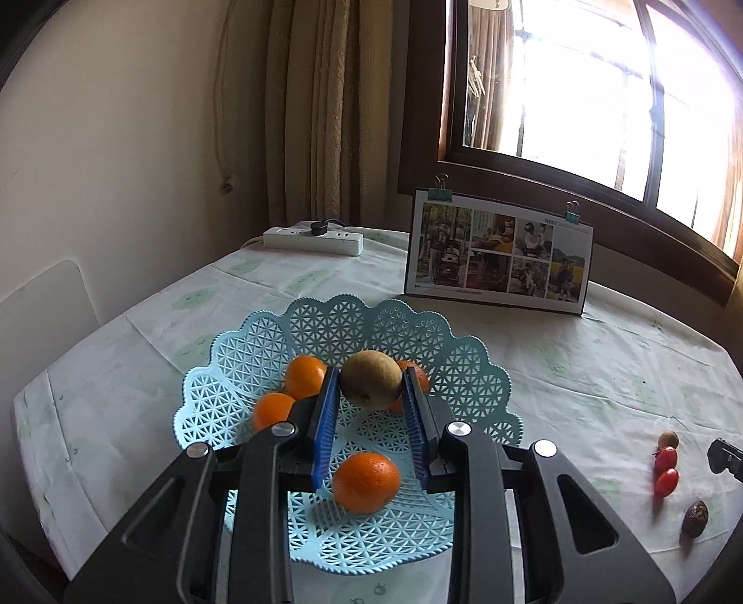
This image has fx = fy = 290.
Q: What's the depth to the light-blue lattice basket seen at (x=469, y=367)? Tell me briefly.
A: Approximately 206 mm.
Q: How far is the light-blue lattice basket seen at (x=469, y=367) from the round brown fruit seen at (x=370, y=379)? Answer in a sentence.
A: It's about 121 mm.
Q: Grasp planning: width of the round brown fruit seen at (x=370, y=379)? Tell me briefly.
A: The round brown fruit seen at (x=370, y=379): about 26 mm.
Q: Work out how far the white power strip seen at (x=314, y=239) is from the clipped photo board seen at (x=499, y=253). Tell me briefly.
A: ~309 mm
